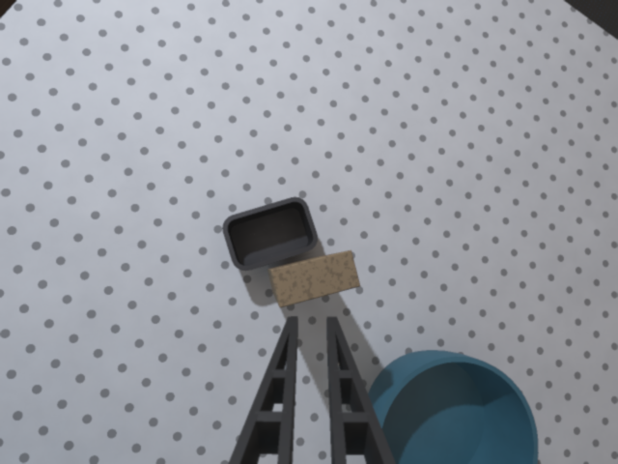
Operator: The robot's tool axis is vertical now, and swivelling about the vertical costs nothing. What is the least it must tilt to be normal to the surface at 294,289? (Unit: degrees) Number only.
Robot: 0
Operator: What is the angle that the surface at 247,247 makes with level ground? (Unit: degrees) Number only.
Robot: 0
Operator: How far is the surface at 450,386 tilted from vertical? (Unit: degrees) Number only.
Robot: 90
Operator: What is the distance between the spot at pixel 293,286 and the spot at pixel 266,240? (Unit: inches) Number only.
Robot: 5.8
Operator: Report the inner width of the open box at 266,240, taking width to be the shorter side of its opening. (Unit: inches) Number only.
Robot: 1.8
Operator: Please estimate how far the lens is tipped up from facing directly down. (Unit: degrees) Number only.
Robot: 10
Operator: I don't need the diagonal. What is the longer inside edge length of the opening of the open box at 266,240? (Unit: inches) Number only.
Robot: 2.9
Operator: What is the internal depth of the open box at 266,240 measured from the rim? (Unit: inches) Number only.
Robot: 1.5
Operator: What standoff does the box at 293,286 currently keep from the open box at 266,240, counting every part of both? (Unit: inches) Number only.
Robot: 0.2
